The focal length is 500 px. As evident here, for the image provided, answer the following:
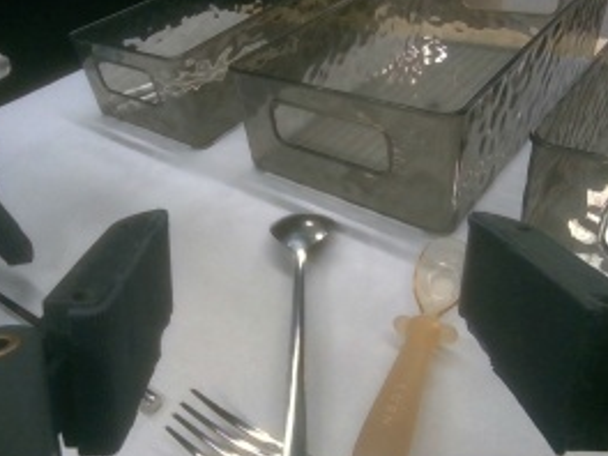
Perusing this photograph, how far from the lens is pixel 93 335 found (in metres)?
0.07

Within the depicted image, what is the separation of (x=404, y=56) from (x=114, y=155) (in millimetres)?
276

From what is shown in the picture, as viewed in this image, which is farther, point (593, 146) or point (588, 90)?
point (593, 146)

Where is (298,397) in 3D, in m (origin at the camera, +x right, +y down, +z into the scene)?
(-0.003, 0.068, 0.205)

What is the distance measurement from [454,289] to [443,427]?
0.240 ft

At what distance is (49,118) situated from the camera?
1.538 ft

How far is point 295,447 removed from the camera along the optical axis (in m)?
0.19

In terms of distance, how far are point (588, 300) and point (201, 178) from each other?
0.31m

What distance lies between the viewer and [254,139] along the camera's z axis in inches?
13.23

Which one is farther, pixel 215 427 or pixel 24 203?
pixel 24 203

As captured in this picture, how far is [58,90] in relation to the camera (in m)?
0.52

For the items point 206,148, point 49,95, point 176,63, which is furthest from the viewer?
point 49,95

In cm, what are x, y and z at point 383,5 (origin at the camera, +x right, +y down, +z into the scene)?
(6.7, -18.9, 42.4)

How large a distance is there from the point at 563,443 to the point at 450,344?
156 millimetres

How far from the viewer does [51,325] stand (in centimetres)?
6.7

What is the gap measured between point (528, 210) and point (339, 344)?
4.11 inches

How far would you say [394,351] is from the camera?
232mm

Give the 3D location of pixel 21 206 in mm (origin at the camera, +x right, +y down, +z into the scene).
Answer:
(-210, -16, 358)

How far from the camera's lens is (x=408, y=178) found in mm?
269

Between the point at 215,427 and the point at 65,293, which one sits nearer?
the point at 65,293

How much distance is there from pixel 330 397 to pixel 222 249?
0.379ft

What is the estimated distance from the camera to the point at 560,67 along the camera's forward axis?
1.126 ft

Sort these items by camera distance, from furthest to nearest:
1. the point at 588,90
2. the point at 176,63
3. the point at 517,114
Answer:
1. the point at 176,63
2. the point at 517,114
3. the point at 588,90
